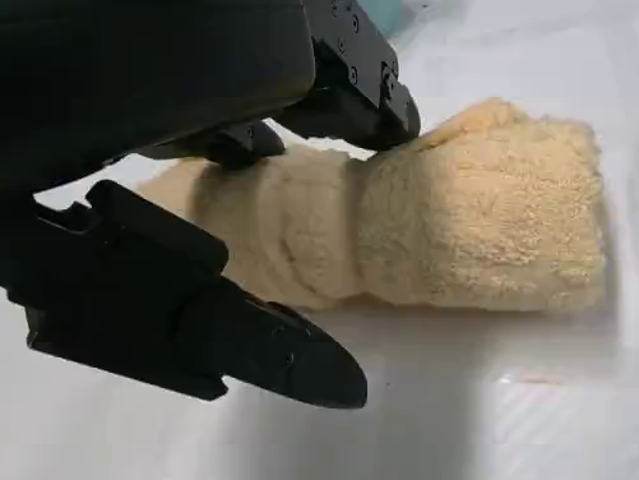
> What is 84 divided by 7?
It's 12
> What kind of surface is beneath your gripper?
A smooth white surface
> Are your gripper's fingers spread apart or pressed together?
The thumb-like finger is spread apart from the other fingers.
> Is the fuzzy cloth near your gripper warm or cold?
I can't tell its temperature from a photo.
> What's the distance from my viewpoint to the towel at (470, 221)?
~5.5 inches
